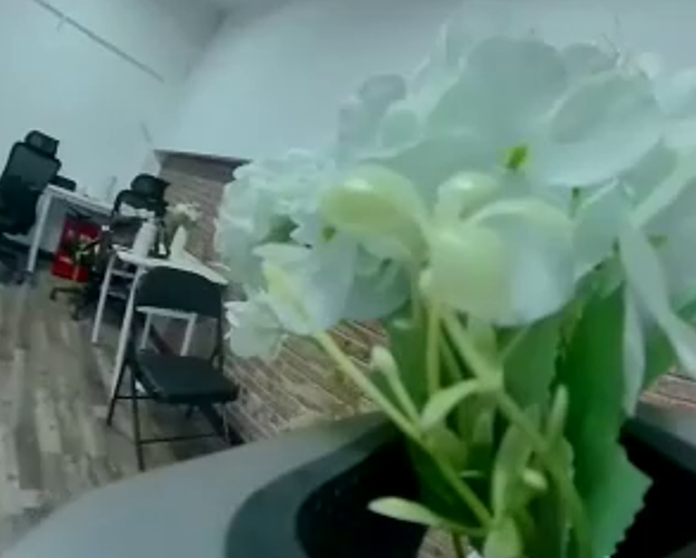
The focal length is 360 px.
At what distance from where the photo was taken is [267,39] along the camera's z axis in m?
2.48

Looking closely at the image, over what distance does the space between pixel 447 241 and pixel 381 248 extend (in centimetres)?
1.8

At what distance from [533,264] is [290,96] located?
7.173 feet

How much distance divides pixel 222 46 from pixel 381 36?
2.42 meters

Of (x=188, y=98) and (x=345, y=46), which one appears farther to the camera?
(x=188, y=98)

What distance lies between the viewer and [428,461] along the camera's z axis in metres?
0.09

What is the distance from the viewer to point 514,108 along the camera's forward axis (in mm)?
73

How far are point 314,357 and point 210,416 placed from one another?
90.9cm

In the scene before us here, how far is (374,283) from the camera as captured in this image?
0.295 feet

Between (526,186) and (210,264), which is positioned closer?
(526,186)

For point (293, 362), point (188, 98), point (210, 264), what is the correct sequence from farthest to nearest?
1. point (188, 98)
2. point (210, 264)
3. point (293, 362)

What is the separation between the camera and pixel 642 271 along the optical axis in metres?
0.06

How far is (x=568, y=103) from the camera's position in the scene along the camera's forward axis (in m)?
0.07

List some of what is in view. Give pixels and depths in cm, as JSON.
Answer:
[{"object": "flowers", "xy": [509, 186], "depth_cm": 7.3}]

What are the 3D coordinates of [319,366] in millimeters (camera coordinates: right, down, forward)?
(-128, 370, 1602)

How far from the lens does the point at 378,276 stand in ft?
0.29

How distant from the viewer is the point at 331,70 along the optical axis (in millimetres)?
1758

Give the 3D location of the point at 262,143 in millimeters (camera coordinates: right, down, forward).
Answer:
(-513, -737, 2045)
